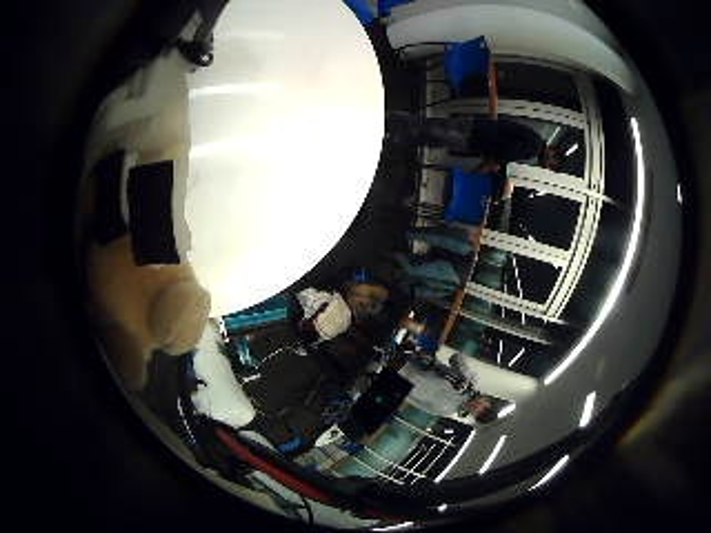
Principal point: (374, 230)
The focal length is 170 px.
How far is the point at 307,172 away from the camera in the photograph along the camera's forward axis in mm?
417

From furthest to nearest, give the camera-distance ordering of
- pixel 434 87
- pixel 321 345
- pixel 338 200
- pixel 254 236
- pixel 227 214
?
pixel 434 87 → pixel 321 345 → pixel 338 200 → pixel 254 236 → pixel 227 214

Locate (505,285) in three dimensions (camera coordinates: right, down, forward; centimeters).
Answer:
(562.8, 256.6, 596.8)

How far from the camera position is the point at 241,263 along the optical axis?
0.328 meters

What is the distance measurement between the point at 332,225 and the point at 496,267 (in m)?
8.925

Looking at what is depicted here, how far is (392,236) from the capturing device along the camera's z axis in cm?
222.9

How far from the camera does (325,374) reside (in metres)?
0.888

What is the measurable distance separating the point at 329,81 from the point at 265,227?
445mm

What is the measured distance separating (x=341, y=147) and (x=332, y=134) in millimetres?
50

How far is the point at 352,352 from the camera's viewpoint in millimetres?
1814

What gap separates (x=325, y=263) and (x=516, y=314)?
24.479 ft

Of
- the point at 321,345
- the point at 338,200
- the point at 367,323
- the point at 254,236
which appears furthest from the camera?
the point at 367,323

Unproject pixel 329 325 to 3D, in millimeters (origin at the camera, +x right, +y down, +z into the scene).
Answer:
(-378, 780, 1180)

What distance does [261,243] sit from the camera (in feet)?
1.186

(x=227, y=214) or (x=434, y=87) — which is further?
(x=434, y=87)

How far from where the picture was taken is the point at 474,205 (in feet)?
4.282

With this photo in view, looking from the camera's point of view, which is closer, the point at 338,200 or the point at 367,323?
the point at 338,200

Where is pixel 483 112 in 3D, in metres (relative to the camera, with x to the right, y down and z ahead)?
(1.557, -1.694, 1.874)

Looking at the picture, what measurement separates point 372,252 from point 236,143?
5.848ft

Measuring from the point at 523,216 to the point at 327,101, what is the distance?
6.769 meters

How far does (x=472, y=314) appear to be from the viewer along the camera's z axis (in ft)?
8.637

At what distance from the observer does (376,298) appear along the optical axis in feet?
4.399
